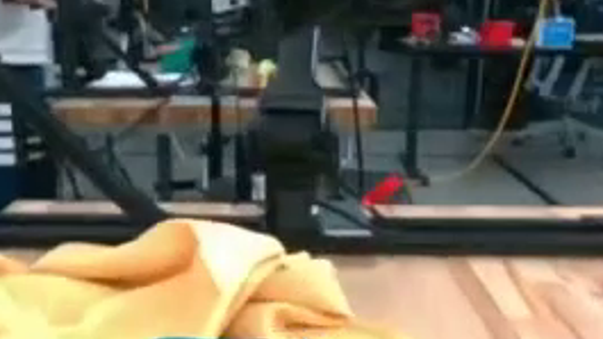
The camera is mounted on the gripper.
Operator: How much larger is the depth of the point at <215, 67> than that of the point at <192, 210> in m?
Robot: 1.024
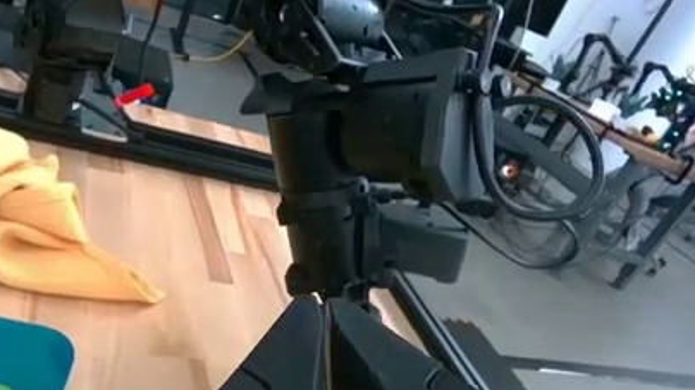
Operator: How much larger is the depth of the point at <463, 363> than that of the point at <412, 131> in m?
Robot: 0.230
